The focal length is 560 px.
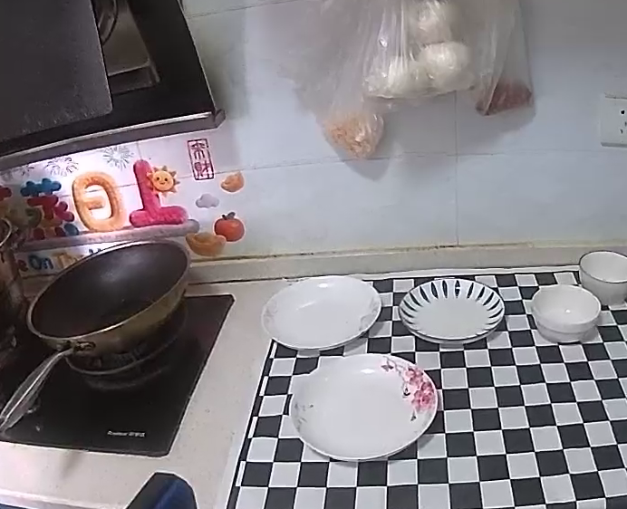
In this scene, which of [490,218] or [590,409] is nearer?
[590,409]

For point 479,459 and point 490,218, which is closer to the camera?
point 479,459

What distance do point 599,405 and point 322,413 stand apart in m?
0.405

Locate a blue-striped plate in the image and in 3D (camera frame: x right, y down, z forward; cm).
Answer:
(451, 312), at (23.9, 9.8, 93.2)

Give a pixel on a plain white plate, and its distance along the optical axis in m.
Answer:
[323,312], 0.996 m

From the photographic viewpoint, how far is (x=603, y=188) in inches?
36.93

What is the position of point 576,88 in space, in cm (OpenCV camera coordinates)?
(44.4, -30.2, 85.6)

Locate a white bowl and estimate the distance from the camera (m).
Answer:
(564,312), 0.858 m

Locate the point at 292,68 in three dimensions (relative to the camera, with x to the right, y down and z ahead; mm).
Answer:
(-44, -320, 918)

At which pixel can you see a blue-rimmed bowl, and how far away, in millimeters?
(608, 275), 903 millimeters

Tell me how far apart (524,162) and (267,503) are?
71.8 centimetres

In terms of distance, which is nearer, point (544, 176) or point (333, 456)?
point (333, 456)

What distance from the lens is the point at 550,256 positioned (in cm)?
101.1

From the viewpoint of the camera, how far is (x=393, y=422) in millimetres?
739

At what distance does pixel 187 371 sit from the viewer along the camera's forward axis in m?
0.903

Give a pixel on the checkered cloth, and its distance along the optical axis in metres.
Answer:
(563, 450), 0.640 metres

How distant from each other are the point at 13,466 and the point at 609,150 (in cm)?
117.3

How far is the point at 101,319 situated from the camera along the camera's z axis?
964 millimetres

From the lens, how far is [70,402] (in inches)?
34.21

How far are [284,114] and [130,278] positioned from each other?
41.2cm

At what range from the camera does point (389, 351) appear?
0.879m

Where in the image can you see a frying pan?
(107, 302)

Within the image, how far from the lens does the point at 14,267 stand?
3.313 ft
